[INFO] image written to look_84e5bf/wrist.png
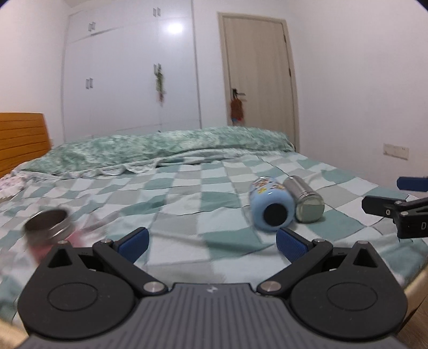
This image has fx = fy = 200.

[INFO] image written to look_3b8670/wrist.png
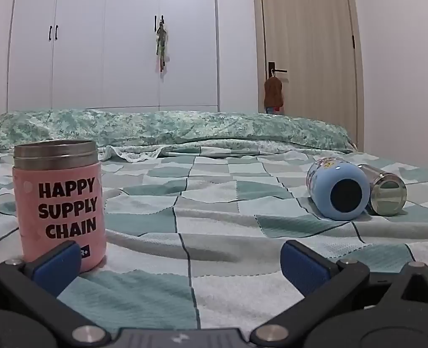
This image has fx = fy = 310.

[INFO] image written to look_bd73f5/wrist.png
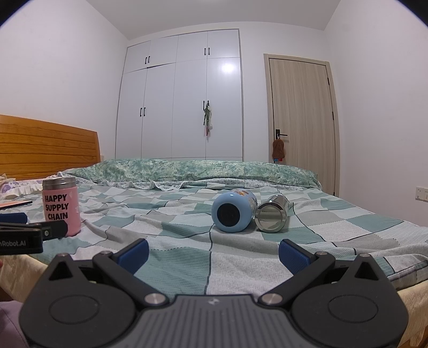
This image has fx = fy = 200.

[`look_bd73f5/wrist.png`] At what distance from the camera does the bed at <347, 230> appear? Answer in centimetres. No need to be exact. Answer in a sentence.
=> The bed at <347, 230> appears at a camera distance of 31 cm.
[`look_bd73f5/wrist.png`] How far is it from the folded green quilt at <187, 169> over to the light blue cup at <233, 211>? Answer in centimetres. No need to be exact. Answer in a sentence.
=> The direct distance between the folded green quilt at <187, 169> and the light blue cup at <233, 211> works out to 89 cm.
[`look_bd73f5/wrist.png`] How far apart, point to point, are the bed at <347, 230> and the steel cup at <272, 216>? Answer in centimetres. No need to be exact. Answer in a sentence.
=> The steel cup at <272, 216> lies at a distance from the bed at <347, 230> of about 16 cm.
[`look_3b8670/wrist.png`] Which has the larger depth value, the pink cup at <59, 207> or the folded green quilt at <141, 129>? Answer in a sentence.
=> Of the pink cup at <59, 207> and the folded green quilt at <141, 129>, the more remote from the camera is the folded green quilt.
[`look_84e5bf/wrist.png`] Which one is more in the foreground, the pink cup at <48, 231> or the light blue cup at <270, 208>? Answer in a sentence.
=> When the pink cup at <48, 231> and the light blue cup at <270, 208> are compared by distance to the camera, the closer is the pink cup.
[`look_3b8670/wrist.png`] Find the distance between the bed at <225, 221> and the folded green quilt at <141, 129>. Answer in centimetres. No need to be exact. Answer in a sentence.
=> The distance of the bed at <225, 221> from the folded green quilt at <141, 129> is about 85 cm.
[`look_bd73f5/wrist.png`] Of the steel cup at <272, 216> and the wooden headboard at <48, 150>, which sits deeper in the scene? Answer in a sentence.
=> From the camera's viewpoint, the farther of the steel cup at <272, 216> and the wooden headboard at <48, 150> is the wooden headboard.
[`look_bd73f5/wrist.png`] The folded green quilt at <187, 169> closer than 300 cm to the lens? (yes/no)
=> Yes.
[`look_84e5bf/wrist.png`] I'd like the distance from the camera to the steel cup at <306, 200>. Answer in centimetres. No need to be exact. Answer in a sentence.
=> Along the camera's viewing axis, the steel cup at <306, 200> is 35 cm out.
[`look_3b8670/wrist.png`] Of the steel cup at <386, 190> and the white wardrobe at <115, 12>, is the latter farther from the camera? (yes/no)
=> Yes.
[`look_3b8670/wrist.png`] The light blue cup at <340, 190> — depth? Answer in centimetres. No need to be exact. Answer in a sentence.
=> The camera is separated from the light blue cup at <340, 190> by 40 cm.
